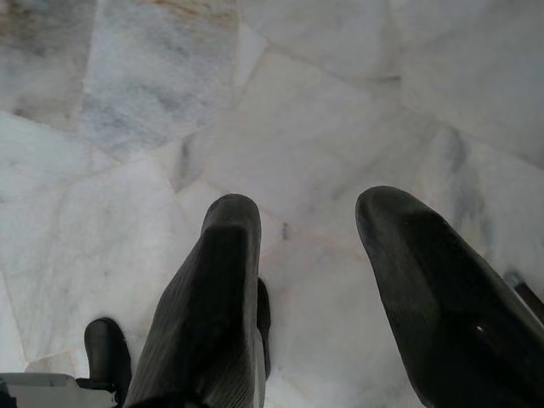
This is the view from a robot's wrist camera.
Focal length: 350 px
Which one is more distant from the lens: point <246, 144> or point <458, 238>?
Point <246, 144> is farther.
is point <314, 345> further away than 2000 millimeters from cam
No
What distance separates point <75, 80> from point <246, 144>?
About 383 millimeters apart.
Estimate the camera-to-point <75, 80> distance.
It's about 713 millimeters away.
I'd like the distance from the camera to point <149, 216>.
The camera is 670 millimeters from point <149, 216>.
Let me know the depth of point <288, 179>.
About 672 millimeters from the camera.
